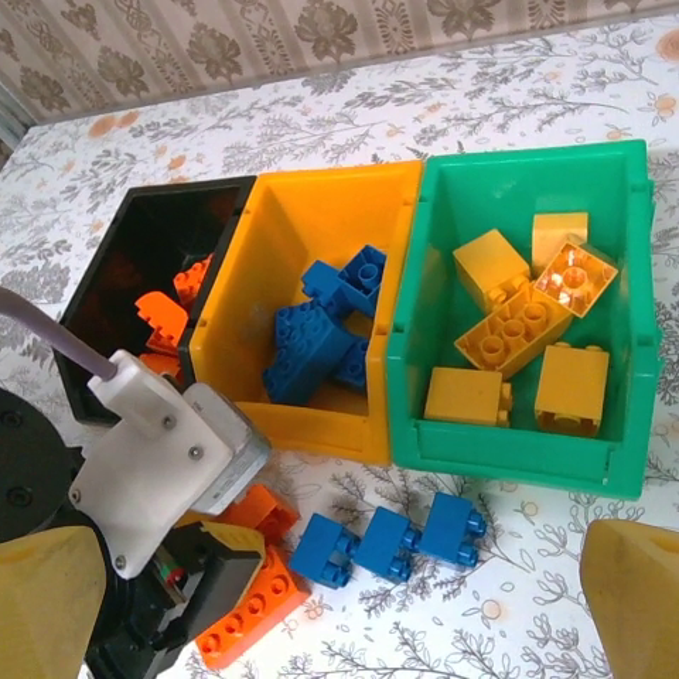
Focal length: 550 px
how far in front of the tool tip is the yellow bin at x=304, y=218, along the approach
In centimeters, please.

33.0 centimeters

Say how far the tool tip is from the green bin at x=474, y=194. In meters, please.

0.291 meters

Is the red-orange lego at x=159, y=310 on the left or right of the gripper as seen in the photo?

left

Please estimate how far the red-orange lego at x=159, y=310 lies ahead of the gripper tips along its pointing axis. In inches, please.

11.9 inches

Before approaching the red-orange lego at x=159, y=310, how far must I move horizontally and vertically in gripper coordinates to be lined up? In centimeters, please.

left by 12.6 centimeters, down by 7.9 centimeters

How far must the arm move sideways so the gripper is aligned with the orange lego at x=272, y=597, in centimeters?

left by 3.4 centimeters

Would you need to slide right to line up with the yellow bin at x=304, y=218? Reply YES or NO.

NO

